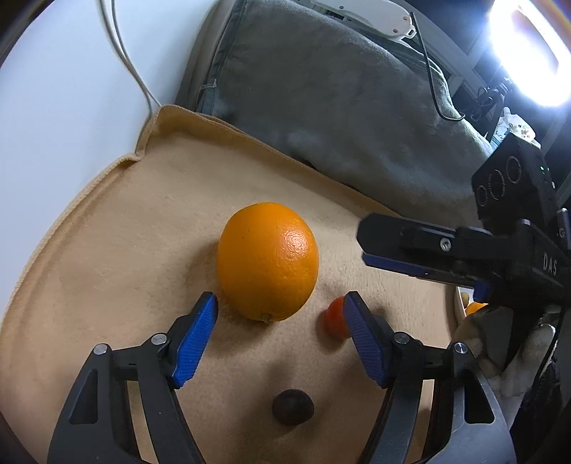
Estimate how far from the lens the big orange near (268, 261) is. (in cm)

about 10.9 cm

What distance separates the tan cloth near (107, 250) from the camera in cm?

about 11.4 cm

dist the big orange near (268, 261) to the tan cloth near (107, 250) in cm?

about 11.1 cm

